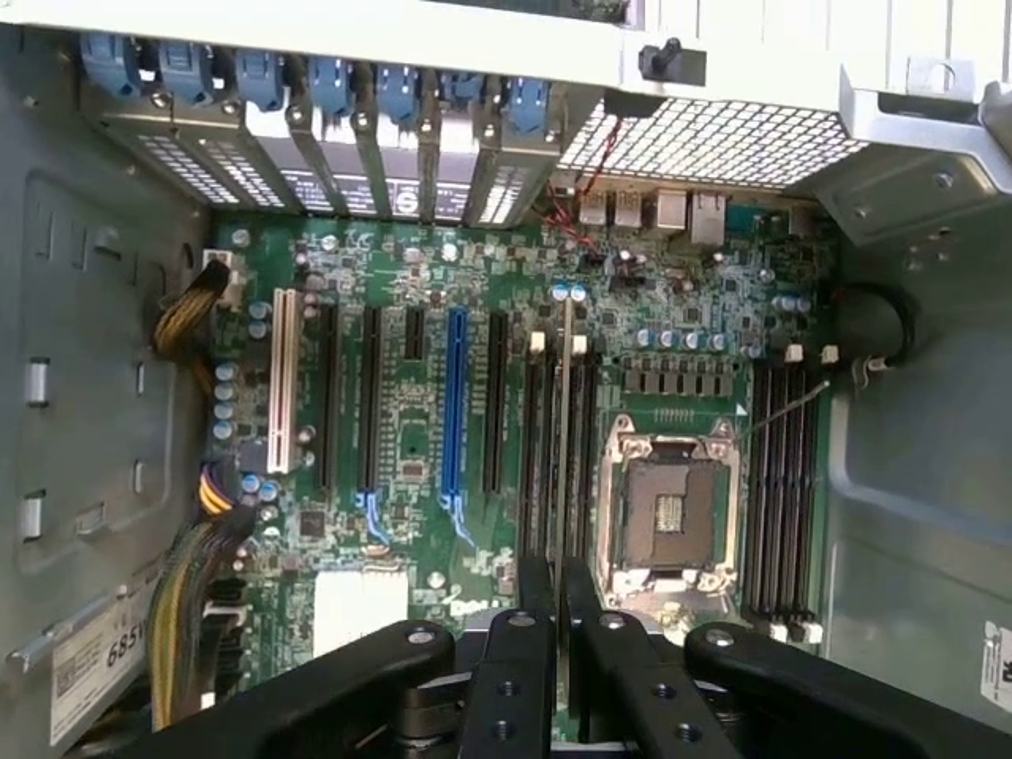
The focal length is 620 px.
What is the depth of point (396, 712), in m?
0.094
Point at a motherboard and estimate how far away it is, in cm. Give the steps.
Pixel: (448, 404)
Edges: (208, 451), (749, 439)
Span in pixels = sqrt((749 - 208)^2 + (451 - 439)^2) = 541 px
Real span ≈ 27.6 cm
Distance = focal length * real span / span in pixels = 620 * 27.6 / 541 = 31.6 cm
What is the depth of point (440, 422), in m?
0.313
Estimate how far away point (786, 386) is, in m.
0.334
